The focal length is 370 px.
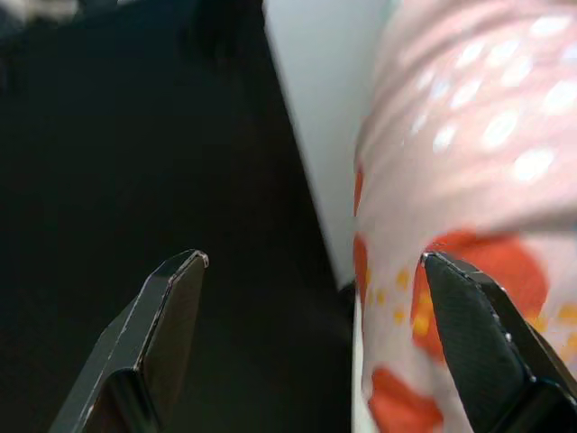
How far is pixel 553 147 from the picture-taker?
12.5cm

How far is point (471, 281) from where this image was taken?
8.6 cm

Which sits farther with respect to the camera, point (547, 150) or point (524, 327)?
point (547, 150)

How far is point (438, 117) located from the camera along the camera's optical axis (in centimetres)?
16.4

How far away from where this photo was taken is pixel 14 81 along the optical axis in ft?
0.722

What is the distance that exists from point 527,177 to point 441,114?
54 mm

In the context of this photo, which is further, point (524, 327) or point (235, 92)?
point (235, 92)

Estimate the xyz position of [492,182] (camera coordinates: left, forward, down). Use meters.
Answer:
(-0.072, 0.131, -0.012)

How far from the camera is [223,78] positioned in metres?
0.264

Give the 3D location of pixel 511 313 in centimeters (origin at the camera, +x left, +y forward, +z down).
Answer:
(-4.6, 7.7, 2.1)

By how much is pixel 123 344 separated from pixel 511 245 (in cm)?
11.7

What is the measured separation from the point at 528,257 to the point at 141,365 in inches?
4.55

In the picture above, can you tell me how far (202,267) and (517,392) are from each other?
81 millimetres

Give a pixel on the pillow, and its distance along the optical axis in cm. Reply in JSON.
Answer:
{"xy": [469, 144], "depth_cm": 14.5}

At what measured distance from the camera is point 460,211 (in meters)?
0.136

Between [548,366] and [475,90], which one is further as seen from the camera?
[475,90]

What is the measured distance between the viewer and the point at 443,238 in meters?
0.140

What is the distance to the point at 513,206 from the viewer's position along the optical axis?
0.399 ft
